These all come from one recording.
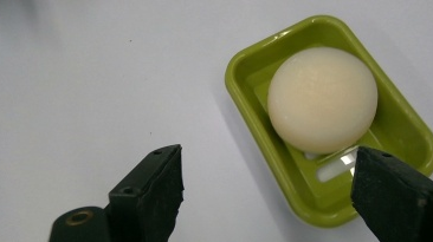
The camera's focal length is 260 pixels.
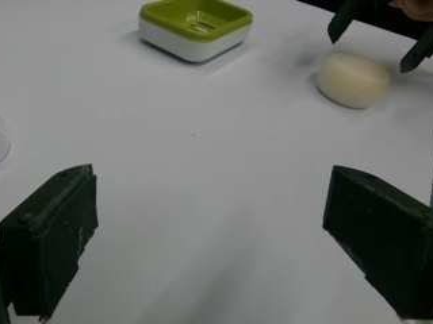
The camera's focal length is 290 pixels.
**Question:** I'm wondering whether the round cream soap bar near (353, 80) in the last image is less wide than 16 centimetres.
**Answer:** yes

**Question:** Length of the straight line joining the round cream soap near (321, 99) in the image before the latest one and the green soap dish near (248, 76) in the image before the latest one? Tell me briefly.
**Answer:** It's about 6.3 centimetres.

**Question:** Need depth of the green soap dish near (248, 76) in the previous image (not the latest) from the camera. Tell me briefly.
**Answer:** Roughly 19.0 centimetres from the viewpoint.

